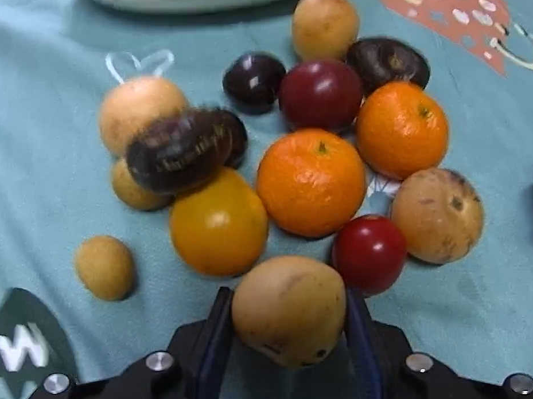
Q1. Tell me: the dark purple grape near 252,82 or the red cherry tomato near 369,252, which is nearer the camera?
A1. The red cherry tomato

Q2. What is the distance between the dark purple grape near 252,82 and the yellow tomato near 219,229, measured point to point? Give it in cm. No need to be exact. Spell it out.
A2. Eight centimetres

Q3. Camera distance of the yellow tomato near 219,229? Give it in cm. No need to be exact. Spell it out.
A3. Twelve centimetres

